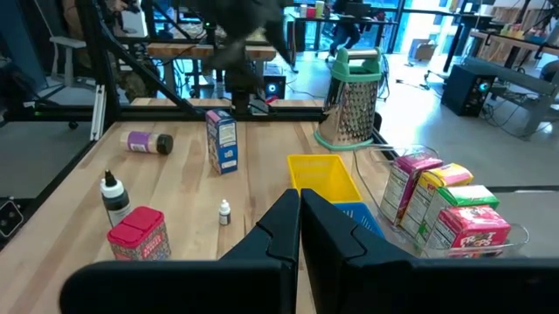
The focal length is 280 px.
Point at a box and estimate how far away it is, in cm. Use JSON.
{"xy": [220, 122], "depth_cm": 55.7}
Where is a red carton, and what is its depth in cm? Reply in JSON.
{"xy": [138, 239], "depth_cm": 35.5}
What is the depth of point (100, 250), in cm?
42.7
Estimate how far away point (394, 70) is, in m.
4.337
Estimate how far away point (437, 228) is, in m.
0.385
